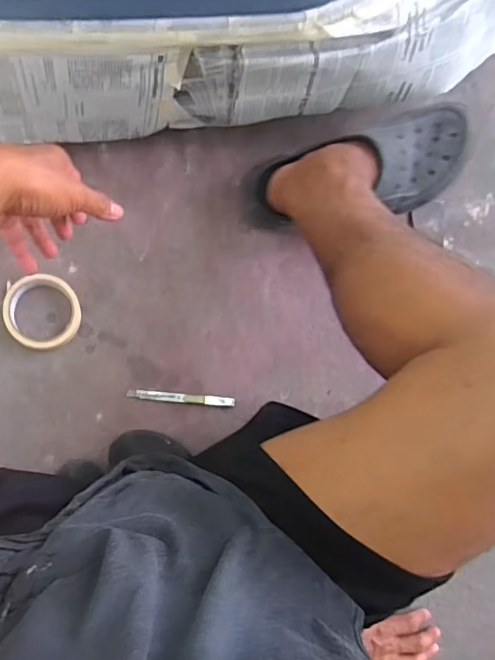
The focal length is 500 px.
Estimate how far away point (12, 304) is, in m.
0.622
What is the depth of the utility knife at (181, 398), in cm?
64.9
